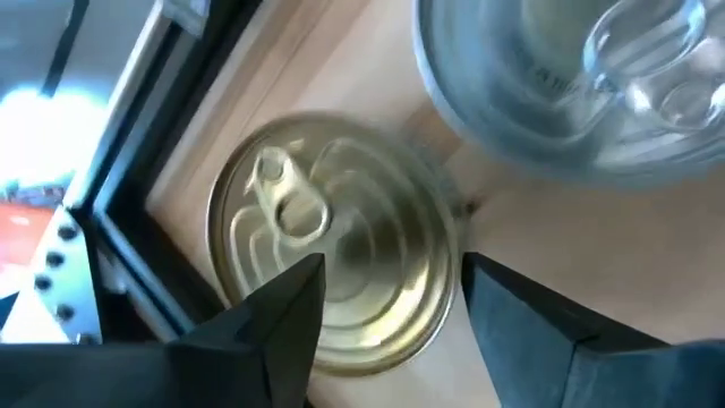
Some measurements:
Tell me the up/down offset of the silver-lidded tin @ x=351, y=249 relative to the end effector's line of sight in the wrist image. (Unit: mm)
Up: 5 mm

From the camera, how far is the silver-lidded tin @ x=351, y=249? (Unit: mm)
112 mm

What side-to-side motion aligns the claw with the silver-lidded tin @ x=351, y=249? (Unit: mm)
Left: 14 mm

